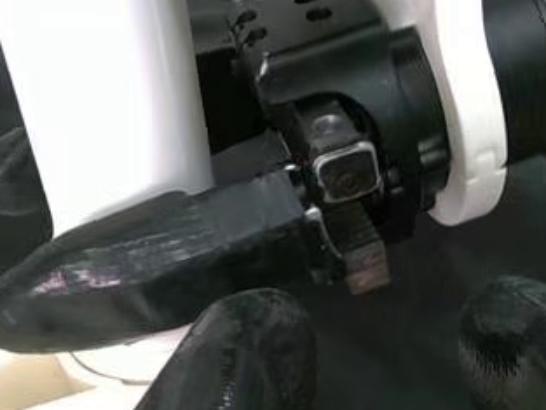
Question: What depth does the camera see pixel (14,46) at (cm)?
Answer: About 13.4cm.

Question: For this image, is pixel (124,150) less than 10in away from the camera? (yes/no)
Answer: Yes.

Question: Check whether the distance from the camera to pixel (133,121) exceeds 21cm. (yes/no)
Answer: No.

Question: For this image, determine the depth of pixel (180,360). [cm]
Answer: About 7.6cm.

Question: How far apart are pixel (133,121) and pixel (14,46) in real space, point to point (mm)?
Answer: About 25mm.

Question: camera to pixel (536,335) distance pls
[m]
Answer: About 0.074m.

